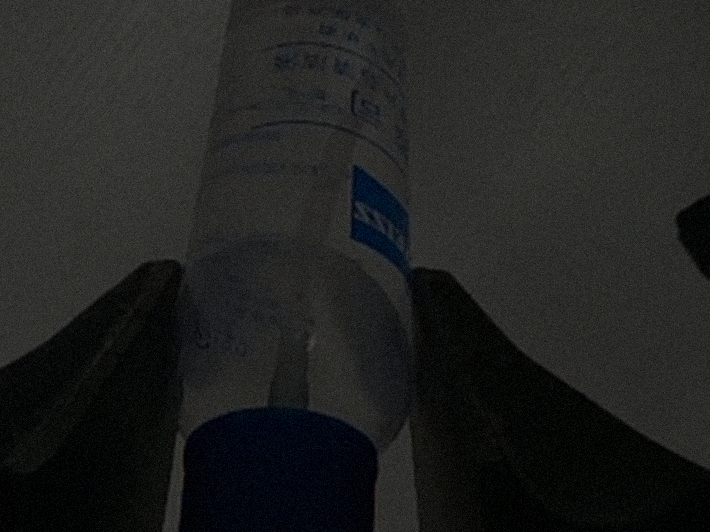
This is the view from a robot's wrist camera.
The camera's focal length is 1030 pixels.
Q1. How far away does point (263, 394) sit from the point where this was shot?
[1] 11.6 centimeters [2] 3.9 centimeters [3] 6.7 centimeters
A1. 1

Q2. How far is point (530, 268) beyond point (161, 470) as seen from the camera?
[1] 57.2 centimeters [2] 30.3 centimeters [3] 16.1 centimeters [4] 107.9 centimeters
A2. 2

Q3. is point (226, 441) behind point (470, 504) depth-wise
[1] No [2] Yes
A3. 2

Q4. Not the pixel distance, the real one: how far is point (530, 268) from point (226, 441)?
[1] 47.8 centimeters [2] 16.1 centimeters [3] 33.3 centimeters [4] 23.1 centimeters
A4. 3

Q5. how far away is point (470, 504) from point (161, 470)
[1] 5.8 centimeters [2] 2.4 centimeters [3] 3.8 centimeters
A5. 1

